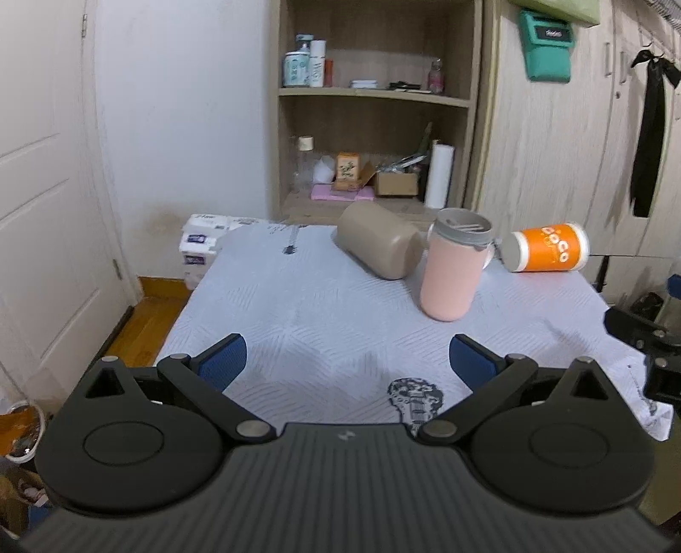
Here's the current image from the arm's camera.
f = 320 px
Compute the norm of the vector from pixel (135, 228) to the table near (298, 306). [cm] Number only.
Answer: 130.5
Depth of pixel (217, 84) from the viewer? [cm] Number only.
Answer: 96.3
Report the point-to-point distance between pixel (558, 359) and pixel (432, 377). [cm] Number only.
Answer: 15.9
